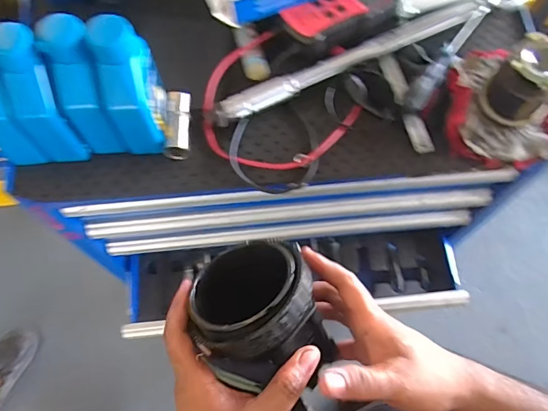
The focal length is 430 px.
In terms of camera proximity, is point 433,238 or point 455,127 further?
point 433,238

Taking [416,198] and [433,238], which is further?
[433,238]

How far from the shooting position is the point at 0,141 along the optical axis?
1.606ft

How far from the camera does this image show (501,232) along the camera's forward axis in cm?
151.4

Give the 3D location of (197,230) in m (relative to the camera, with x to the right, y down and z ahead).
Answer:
(-0.125, 0.044, 0.713)

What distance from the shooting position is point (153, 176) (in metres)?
0.528

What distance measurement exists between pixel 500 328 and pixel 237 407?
1.324m

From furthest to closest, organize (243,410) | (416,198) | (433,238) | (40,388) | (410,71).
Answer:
(40,388) > (433,238) > (416,198) > (410,71) > (243,410)

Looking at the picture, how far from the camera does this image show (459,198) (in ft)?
2.144

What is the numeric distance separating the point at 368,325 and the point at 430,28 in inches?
16.65

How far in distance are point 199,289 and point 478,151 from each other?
0.379 meters

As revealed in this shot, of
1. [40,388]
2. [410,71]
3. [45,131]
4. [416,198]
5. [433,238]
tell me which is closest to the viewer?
[45,131]

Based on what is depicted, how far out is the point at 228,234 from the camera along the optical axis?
720 mm

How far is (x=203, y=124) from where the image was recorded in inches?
21.38

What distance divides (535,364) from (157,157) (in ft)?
4.710

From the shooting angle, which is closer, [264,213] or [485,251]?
[264,213]

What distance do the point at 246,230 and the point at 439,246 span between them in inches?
14.48

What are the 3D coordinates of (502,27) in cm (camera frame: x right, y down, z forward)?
(31.1, -23.9, 60.5)

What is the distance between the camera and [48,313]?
4.760 feet

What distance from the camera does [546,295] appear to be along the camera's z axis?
4.914 ft

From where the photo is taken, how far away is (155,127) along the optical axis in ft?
1.659

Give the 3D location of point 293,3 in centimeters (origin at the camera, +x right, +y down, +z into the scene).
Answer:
(2.5, -25.0, 57.1)

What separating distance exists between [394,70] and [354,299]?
0.355 meters
